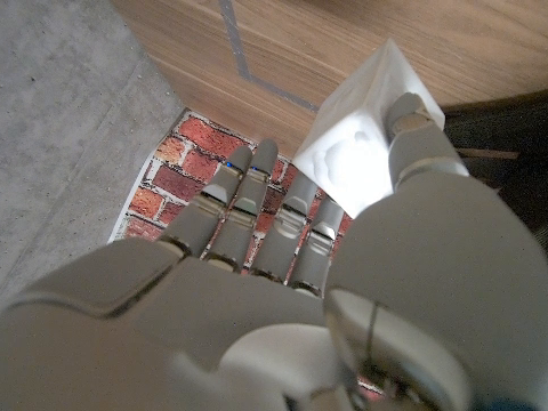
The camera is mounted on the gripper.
Where along the depth axis is the white block at [360, 144], counting from the camera? Answer in a sentence.
The estimated depth of the white block at [360, 144] from the camera is 112 mm.
I'm trying to figure out how much farther back the spot at pixel [155, 82] is than the spot at pixel [331, 125]. Any idea? Answer in a sentence.
With the spot at pixel [331, 125] set to zero depth, the spot at pixel [155, 82] sits at 447 mm.
Looking at this photo, what's the depth of the spot at pixel [232, 114]? Answer in a sentence.
The range from the camera to the spot at pixel [232, 114] is 570 mm.
Would you say the spot at pixel [354, 333] is behind the spot at pixel [2, 89], depth-wise, from the camera's view?
no
Which is farther away in this picture, the spot at pixel [514, 31] or the spot at pixel [375, 152]? Answer in a sentence.
When the spot at pixel [514, 31] and the spot at pixel [375, 152] are compared by camera distance, the farther is the spot at pixel [514, 31].
Checking: how far is the spot at pixel [2, 89] from the white block at [360, 144]? Answer in a sentence.
A straight line from the spot at pixel [2, 89] to the white block at [360, 144] would be 460 mm long.
